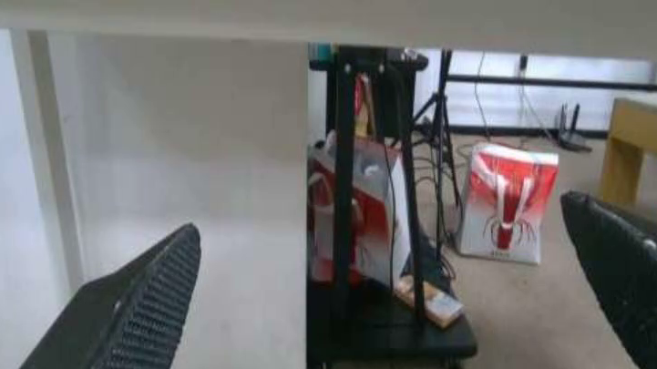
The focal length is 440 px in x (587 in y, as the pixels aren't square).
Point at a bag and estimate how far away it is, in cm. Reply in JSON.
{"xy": [509, 181], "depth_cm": 151.0}
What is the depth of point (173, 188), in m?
0.844
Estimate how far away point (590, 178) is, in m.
2.439
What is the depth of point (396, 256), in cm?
113.0
